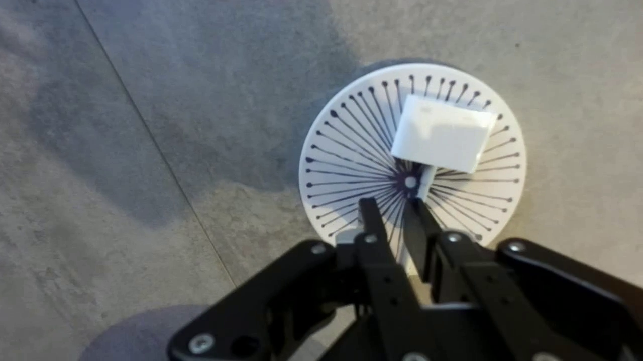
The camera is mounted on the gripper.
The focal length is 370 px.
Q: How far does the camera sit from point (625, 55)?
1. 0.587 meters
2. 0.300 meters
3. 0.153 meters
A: 3
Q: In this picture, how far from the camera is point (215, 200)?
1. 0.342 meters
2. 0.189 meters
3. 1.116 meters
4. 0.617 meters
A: 2
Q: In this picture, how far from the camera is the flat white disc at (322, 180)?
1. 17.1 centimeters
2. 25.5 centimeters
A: 1
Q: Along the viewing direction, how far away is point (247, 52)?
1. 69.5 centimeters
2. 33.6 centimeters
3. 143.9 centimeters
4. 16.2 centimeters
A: 4
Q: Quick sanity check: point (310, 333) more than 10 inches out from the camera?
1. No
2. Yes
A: 1
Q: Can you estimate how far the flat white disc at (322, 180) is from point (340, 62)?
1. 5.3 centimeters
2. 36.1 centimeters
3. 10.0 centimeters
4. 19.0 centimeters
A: 1
